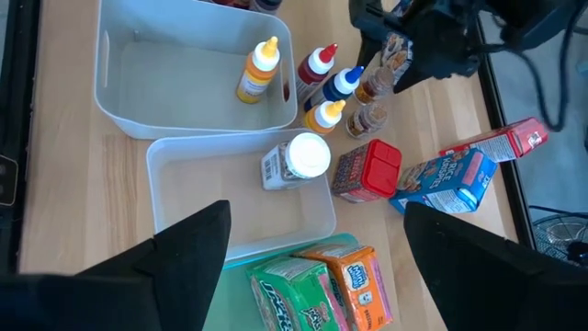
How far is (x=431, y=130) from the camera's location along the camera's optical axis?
0.515 meters

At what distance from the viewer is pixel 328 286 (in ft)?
0.830

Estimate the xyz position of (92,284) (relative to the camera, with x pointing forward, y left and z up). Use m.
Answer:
(0.043, 0.029, -0.018)

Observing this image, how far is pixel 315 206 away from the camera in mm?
370

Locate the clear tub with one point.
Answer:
[184,199]

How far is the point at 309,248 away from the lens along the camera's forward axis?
312 millimetres

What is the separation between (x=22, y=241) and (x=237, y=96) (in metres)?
0.270

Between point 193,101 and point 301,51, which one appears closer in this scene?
point 193,101

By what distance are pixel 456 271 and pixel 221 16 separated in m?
0.347

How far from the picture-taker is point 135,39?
1.170ft

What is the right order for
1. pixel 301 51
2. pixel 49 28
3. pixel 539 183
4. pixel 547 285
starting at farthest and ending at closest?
pixel 539 183, pixel 301 51, pixel 49 28, pixel 547 285

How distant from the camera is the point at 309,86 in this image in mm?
376

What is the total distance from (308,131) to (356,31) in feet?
0.859

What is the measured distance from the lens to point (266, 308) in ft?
1.026

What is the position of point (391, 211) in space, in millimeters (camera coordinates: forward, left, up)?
(446, -148, -71)

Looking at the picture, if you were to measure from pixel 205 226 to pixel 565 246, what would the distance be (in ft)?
6.758

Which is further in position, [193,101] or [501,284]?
[193,101]

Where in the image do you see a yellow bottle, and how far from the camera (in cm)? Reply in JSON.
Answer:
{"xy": [257, 68], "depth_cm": 31.9}

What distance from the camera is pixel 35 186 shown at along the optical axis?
0.296 metres

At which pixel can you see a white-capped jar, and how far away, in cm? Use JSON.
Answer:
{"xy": [299, 158], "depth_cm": 29.1}
